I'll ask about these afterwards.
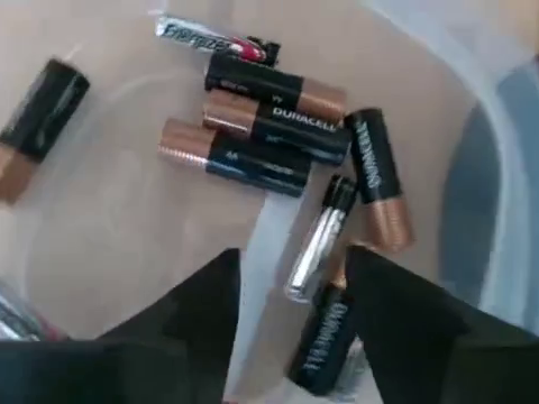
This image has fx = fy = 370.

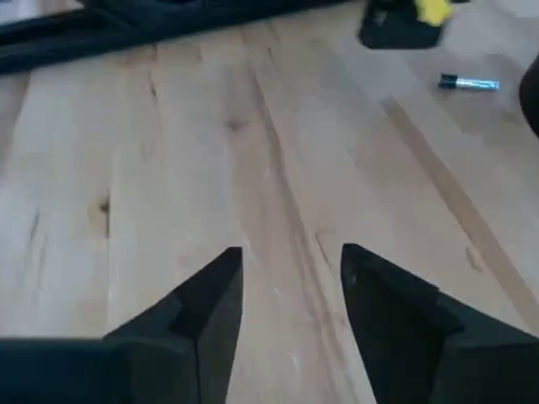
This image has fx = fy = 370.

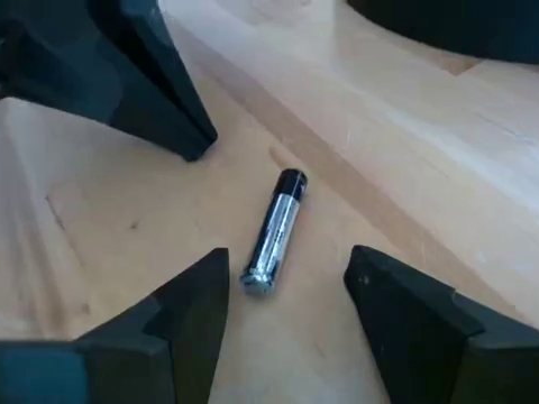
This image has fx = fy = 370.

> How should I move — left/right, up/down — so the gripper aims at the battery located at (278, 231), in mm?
6 to the left, 9 up
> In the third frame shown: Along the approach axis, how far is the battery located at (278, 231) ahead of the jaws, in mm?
5
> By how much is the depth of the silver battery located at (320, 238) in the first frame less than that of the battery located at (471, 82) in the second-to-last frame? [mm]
172
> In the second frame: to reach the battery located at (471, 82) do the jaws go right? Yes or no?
Yes.
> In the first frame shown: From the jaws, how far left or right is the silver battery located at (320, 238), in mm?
9 to the right
